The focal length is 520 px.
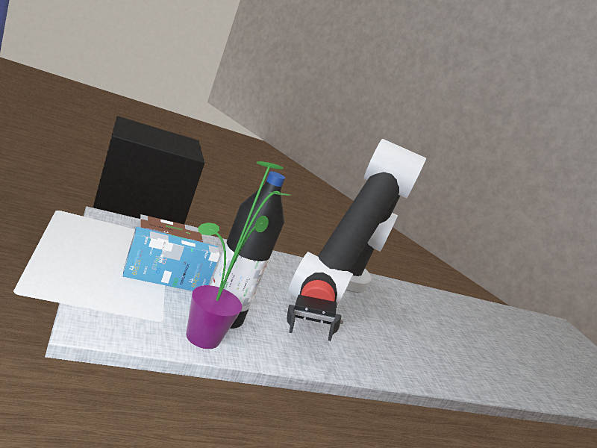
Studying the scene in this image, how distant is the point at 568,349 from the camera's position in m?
1.583

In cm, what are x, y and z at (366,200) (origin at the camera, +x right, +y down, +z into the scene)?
(15.6, -5.4, 119.2)

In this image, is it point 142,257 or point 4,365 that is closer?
point 142,257

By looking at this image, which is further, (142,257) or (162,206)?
(162,206)

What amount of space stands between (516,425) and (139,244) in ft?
7.124

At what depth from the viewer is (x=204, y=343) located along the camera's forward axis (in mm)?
921

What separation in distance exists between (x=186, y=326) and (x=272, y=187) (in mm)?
303

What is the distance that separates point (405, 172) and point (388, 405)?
53.84 inches

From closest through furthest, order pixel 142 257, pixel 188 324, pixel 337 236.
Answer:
pixel 188 324 < pixel 142 257 < pixel 337 236

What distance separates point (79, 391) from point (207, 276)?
0.891 m

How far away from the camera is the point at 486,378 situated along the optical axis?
1223 mm

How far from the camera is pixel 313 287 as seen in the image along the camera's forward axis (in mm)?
1067

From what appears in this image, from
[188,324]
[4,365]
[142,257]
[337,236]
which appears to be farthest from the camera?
[4,365]

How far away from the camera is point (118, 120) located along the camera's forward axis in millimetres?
2348

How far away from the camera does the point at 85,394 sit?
1665mm

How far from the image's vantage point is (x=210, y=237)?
134.4cm

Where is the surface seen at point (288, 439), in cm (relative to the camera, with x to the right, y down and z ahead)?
(-3.5, 75.2, 182.4)

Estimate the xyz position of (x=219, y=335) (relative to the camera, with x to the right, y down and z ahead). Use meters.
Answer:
(-0.140, 0.197, 0.920)

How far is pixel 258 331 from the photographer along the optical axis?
104.1 centimetres

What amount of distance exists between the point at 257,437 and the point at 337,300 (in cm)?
88.9

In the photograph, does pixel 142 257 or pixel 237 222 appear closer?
pixel 237 222

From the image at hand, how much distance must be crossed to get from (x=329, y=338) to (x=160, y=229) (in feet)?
1.676

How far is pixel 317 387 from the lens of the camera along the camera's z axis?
0.978m
